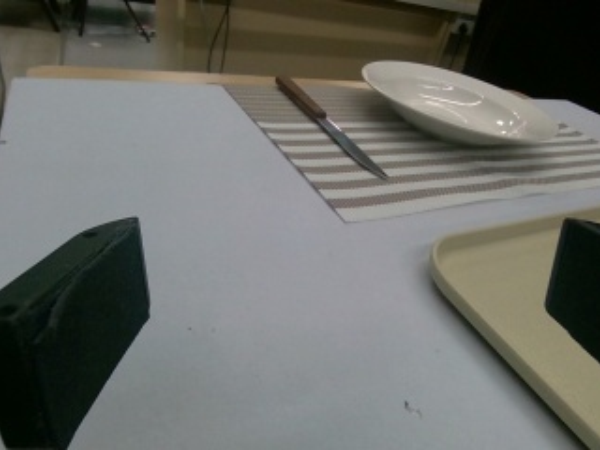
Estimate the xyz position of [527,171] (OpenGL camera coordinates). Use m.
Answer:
(0.222, 0.052, -0.393)

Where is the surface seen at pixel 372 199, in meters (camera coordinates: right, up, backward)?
(0.051, 0.018, -0.289)

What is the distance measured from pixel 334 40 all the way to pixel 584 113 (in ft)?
3.952

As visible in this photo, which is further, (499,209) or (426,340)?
(499,209)

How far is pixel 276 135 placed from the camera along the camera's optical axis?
34.4 cm

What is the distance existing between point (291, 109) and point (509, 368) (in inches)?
11.84

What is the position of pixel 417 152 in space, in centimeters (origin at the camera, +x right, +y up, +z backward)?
(10.9, 6.7, -37.6)

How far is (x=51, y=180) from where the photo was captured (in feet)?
0.792

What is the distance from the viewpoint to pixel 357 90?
501 millimetres

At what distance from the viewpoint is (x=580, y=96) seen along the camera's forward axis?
1.108 m

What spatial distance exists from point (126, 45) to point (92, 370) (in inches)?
121.25

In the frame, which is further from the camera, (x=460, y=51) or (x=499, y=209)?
(x=460, y=51)

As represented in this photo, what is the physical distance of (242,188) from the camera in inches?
10.65

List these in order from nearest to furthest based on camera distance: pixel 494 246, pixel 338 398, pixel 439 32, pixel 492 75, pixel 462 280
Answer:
1. pixel 338 398
2. pixel 462 280
3. pixel 494 246
4. pixel 492 75
5. pixel 439 32

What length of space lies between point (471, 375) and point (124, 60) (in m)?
2.755

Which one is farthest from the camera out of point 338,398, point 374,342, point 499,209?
point 499,209

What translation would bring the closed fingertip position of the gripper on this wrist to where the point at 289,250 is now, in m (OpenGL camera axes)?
(-0.017, -0.012, -0.117)

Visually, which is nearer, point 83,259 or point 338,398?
point 83,259

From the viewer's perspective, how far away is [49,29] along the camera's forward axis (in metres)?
2.672

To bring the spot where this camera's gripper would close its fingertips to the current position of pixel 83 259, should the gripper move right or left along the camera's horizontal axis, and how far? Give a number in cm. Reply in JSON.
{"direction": "left", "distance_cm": 4.8}

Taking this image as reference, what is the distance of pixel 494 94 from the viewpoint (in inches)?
19.48

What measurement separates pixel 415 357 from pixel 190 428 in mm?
101

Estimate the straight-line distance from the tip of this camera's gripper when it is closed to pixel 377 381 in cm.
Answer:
9.0

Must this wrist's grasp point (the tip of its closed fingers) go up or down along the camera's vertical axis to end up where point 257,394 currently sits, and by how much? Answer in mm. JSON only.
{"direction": "down", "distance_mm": 64}

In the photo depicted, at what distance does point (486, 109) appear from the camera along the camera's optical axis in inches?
18.76

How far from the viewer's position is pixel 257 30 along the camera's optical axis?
151.3 centimetres

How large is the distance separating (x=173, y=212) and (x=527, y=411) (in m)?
0.203
